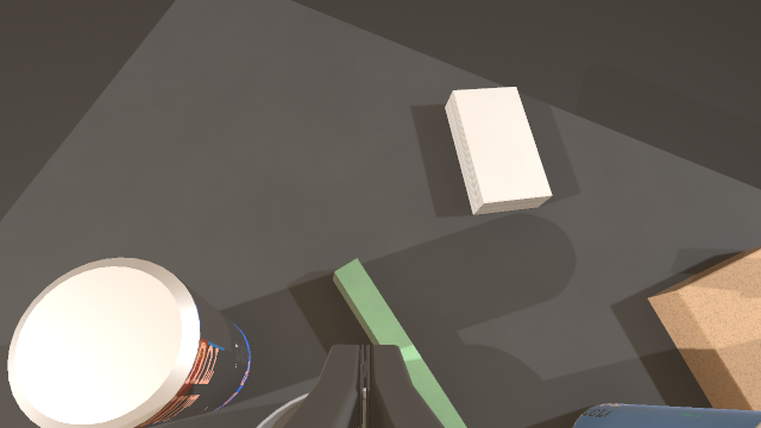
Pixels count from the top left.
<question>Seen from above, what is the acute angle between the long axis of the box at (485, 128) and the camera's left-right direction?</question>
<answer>80°</answer>
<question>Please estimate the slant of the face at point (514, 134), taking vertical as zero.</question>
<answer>90°</answer>
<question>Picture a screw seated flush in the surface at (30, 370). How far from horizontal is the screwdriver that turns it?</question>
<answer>90°</answer>
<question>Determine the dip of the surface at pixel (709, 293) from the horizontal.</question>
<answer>0°</answer>
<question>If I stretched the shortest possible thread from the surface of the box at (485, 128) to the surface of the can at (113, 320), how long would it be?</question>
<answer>170 mm</answer>
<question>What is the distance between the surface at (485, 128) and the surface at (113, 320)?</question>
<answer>256 mm</answer>
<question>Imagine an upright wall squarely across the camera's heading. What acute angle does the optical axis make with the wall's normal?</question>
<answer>67°</answer>
